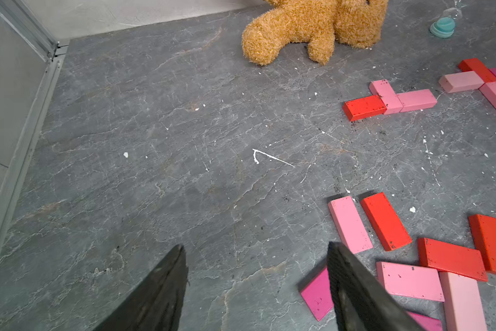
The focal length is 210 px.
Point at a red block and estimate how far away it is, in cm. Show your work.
Position in the image: (441, 255)
Edge pixels: (449, 271), (456, 245)
Apparent size = √((456 - 449)² + (271 - 245)²) = 27 px
Physical size ≈ 2.9 cm
Distance = focal length · physical size / apparent size = 210 · 2.9 / 27 = 22.6 cm
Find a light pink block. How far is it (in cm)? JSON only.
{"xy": [465, 318], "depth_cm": 21.1}
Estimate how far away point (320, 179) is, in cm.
30.0
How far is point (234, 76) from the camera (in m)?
0.407
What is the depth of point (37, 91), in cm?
46.6
